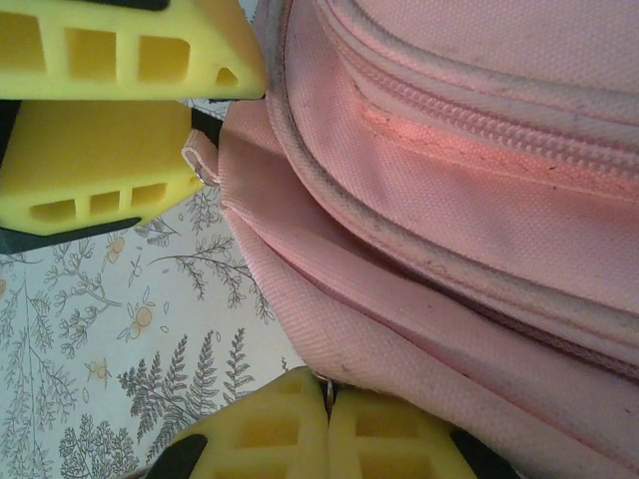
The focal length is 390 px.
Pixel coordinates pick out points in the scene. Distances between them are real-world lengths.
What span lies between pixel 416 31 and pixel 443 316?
0.061m

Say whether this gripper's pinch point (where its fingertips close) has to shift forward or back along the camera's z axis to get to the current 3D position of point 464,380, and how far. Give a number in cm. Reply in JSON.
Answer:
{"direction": "back", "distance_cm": 2.2}

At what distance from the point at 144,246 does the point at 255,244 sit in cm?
18.1

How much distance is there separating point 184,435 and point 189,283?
16.7 cm

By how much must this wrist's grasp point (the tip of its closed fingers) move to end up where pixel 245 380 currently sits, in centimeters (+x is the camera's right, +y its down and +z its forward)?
(-3.9, 3.4, 9.7)

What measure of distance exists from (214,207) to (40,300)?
6.34 inches

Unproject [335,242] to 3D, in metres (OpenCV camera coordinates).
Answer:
(0.003, 0.001, 0.090)

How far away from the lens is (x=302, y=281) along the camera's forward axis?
8.5 cm

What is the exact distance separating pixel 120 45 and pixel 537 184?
83mm

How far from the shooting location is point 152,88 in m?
0.075

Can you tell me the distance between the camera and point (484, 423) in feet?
0.219

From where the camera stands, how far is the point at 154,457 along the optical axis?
201 millimetres

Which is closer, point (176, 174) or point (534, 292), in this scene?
point (534, 292)

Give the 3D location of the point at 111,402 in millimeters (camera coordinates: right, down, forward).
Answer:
(-122, 95, 224)

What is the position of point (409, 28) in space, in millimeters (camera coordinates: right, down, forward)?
(19, -46, 85)

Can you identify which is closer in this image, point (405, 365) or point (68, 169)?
point (405, 365)

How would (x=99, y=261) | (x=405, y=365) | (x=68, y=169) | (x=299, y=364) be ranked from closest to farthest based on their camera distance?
(x=405, y=365) < (x=68, y=169) < (x=299, y=364) < (x=99, y=261)

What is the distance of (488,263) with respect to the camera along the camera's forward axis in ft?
0.261

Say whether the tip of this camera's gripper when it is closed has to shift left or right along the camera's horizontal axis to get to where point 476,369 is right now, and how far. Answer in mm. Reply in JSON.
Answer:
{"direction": "right", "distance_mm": 28}

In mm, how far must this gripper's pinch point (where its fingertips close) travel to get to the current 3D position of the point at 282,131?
64

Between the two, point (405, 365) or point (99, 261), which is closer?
point (405, 365)

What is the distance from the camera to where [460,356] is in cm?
7.4

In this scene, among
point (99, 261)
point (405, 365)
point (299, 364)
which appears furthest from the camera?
point (99, 261)

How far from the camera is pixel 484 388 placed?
0.071 metres

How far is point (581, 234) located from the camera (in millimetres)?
76

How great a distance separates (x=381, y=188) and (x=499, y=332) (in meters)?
0.039

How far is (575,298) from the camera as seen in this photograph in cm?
7.4
